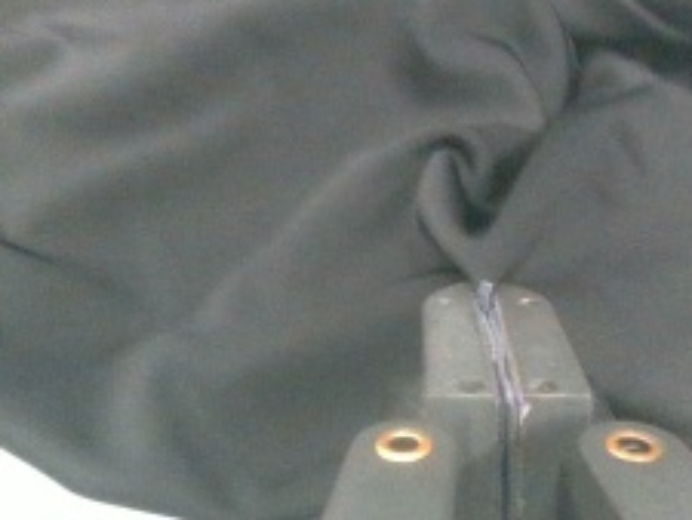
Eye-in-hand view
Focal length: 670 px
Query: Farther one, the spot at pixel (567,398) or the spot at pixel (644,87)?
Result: The spot at pixel (644,87).
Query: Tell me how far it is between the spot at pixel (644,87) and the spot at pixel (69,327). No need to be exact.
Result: About 16 cm.
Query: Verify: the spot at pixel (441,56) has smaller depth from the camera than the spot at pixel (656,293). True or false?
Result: False.
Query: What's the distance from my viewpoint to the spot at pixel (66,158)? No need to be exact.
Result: About 18 cm.
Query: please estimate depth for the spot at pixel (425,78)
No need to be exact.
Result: About 19 cm.
